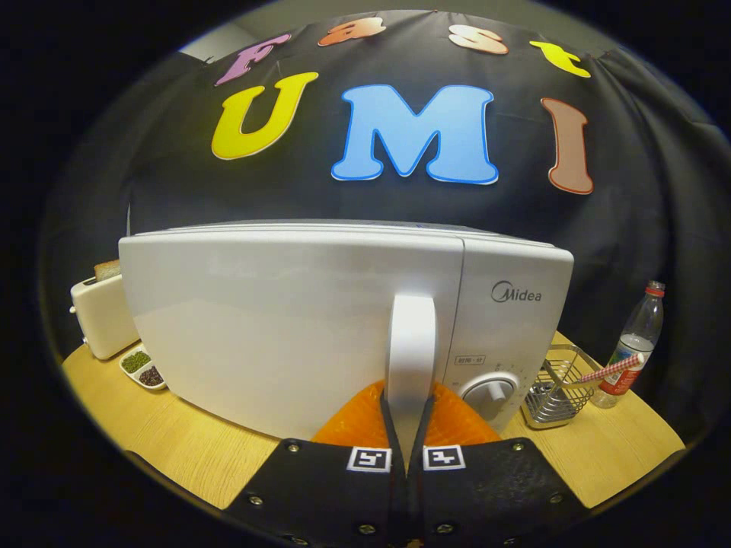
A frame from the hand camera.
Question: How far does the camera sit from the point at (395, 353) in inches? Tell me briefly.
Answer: Depth: 3.9 inches.

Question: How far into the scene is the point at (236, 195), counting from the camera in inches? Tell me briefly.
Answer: The point at (236, 195) sits about 20.1 inches away.

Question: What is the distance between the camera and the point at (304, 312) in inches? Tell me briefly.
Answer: Roughly 5.0 inches.

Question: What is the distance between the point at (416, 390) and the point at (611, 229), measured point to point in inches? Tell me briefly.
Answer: roughly 24.0 inches

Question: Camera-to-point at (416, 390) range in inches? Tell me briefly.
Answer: Estimated at 4.0 inches.

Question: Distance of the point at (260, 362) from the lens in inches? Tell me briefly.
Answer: 5.6 inches.

